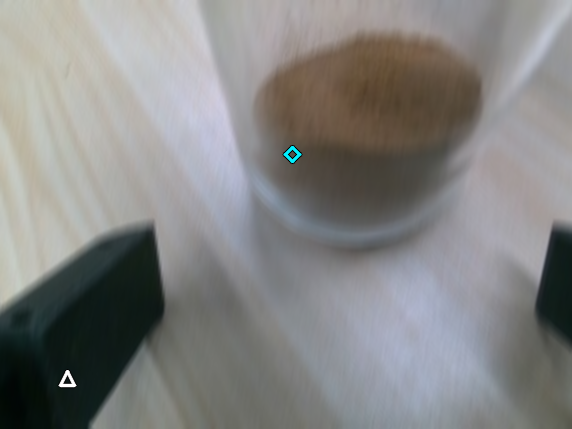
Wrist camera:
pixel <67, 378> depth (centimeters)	6.5
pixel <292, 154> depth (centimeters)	8.4
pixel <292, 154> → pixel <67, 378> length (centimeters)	5.7
